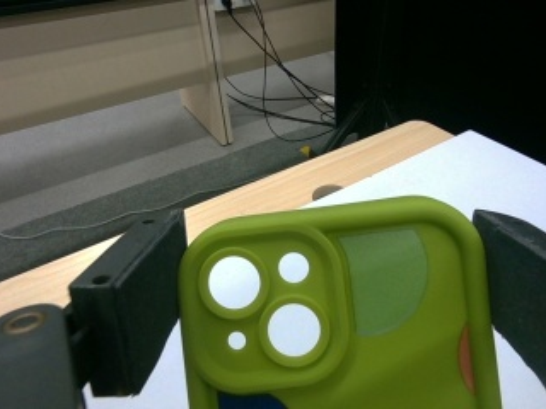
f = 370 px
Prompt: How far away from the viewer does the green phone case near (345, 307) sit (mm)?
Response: ~86 mm

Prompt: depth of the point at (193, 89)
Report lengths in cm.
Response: ~188.2 cm

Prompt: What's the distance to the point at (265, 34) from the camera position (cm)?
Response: ~152.8 cm

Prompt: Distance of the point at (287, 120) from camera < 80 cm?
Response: no

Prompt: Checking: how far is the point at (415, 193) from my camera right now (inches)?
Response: ~17.3 in

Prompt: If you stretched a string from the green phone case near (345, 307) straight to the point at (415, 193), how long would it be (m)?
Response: ~0.388 m

